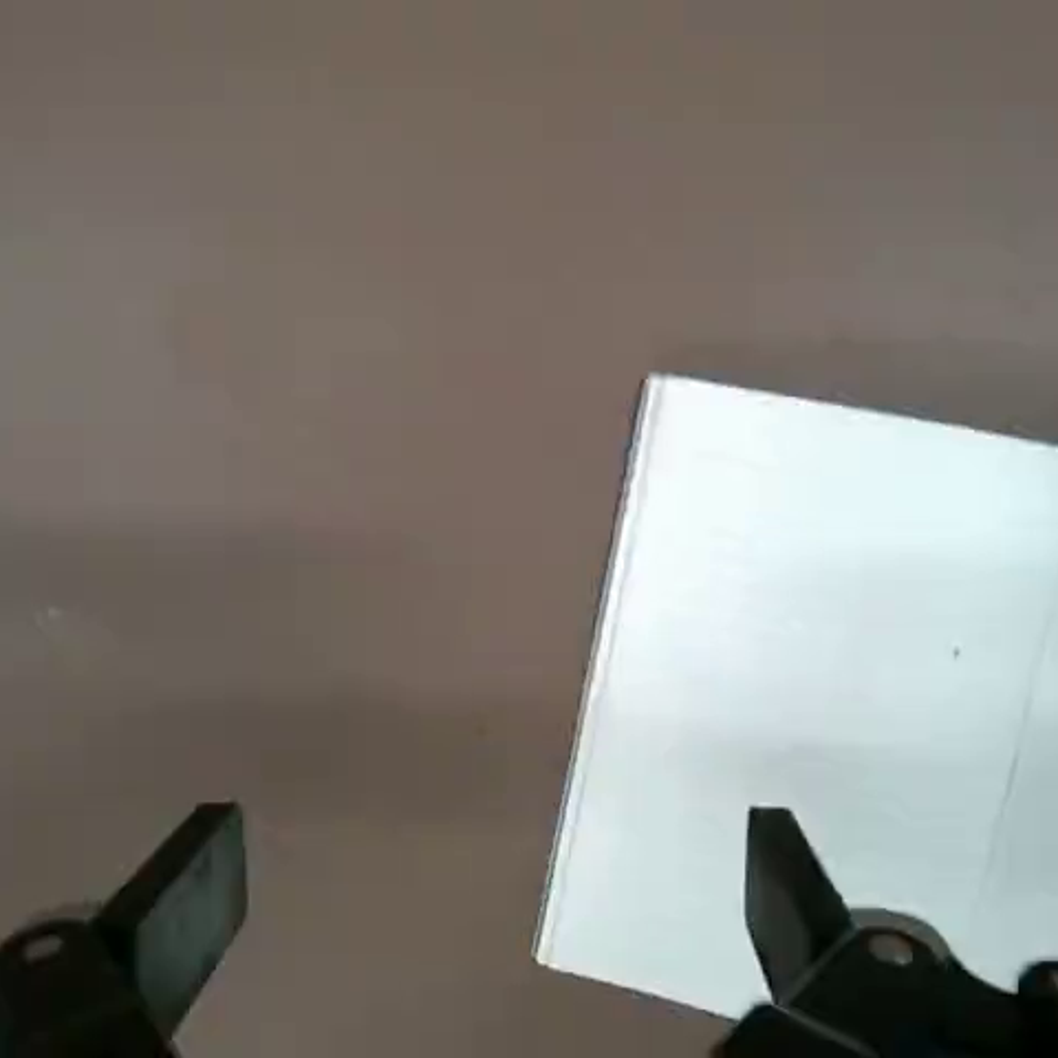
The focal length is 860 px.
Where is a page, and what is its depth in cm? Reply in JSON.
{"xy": [834, 583], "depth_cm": 28.7}
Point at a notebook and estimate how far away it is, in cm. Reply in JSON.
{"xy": [955, 644], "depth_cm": 28.7}
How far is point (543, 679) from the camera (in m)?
0.300
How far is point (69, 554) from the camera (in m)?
0.304
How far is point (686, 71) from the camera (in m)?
0.278
